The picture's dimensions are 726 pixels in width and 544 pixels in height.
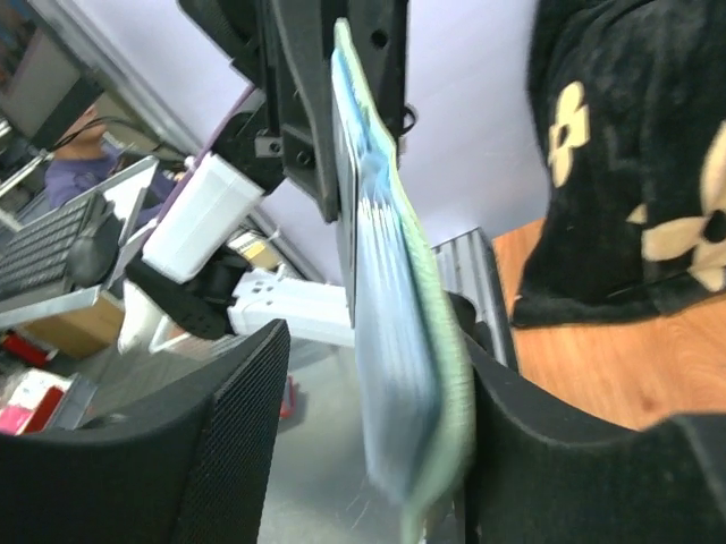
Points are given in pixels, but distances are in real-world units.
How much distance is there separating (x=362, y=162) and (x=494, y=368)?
0.219ft

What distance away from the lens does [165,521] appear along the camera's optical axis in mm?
65

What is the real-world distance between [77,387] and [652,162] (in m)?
3.663

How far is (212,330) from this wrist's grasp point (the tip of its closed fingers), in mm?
416

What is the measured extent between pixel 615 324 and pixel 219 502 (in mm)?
544

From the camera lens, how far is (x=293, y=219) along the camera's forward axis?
81.5 cm

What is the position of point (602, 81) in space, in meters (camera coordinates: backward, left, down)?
(-0.497, -0.252, -0.200)

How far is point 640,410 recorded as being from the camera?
0.455 m

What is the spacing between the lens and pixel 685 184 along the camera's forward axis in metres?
0.429

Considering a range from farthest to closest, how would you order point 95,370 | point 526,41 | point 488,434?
point 95,370
point 526,41
point 488,434

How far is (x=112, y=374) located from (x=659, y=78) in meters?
3.690

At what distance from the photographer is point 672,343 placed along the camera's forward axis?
47.9 cm

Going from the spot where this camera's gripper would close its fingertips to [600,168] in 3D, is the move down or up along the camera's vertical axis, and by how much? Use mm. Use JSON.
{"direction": "up", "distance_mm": 125}

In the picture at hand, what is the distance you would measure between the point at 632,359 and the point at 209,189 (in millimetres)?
445

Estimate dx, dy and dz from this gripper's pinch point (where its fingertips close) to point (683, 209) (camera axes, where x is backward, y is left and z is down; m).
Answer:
(-0.286, -0.296, -0.077)

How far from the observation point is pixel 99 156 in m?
1.379

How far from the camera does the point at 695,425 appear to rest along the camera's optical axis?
32 millimetres

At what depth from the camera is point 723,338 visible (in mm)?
455

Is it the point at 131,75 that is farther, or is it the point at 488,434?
the point at 131,75

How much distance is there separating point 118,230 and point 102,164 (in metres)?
0.926

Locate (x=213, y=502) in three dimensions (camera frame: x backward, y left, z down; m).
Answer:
(-0.081, 0.024, 0.038)

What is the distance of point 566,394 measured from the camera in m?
0.510

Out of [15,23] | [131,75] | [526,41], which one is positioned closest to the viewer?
[15,23]

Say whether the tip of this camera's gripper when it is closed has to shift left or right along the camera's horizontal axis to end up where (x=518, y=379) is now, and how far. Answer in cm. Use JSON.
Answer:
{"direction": "right", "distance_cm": 3.1}

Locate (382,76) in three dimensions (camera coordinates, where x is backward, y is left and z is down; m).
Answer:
(-0.210, -0.009, -0.085)

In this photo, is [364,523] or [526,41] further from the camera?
[526,41]
